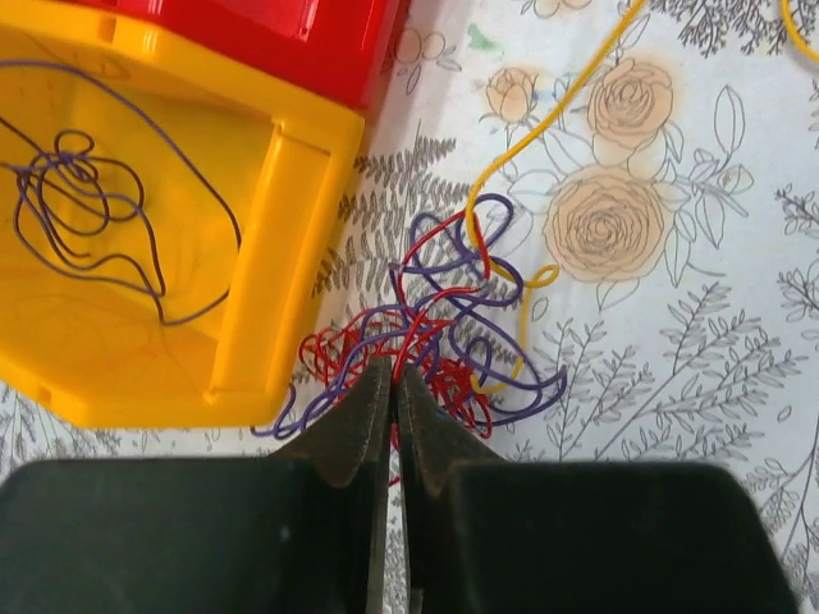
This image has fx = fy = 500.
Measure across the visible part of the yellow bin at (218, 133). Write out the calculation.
True size ≈ 12.1 cm
Edges: (181, 39), (181, 426)
Apparent size = 426 - 39 = 387 px
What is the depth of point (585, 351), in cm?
17.9
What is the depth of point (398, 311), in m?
0.199
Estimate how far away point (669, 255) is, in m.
0.167
